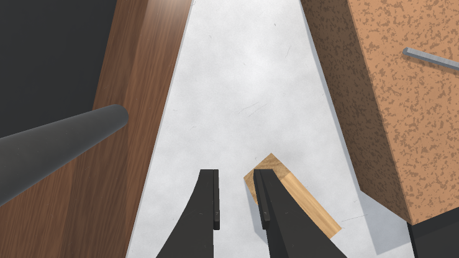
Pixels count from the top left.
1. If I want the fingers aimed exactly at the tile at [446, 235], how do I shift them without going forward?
Right: 23.3 cm, then down: 16.3 cm.
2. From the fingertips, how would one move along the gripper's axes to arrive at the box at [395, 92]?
Right: 11.9 cm, then up: 0.4 cm, then forward: 7.7 cm.
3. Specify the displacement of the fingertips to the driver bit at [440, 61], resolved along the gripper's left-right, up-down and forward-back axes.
Right: 14.6 cm, then up: 2.5 cm, then forward: 8.2 cm.
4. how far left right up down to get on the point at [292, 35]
Right: 6.3 cm, then up: 2.6 cm.
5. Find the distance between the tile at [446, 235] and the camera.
27.1 cm.
